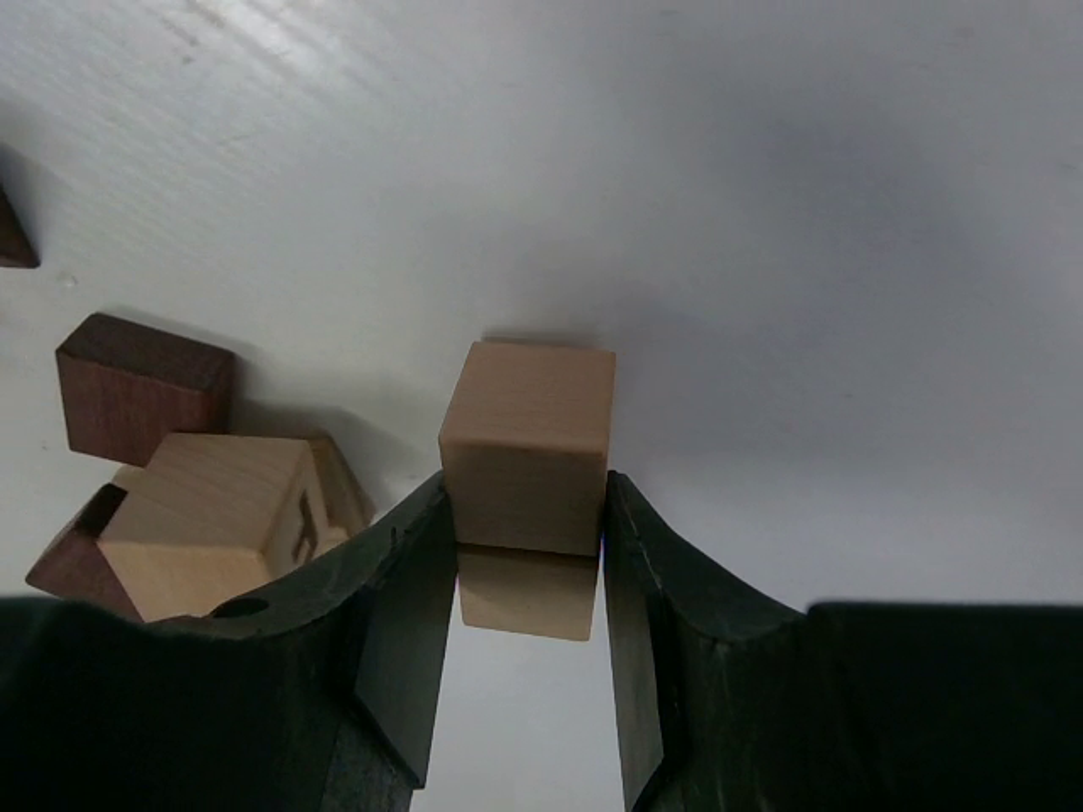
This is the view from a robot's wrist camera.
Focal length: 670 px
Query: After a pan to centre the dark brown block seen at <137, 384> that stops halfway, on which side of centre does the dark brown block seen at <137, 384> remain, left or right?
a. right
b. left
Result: b
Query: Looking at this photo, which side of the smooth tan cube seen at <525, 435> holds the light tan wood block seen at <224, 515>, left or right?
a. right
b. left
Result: b
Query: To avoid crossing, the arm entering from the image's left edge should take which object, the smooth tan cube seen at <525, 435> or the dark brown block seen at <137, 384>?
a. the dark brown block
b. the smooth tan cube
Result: a
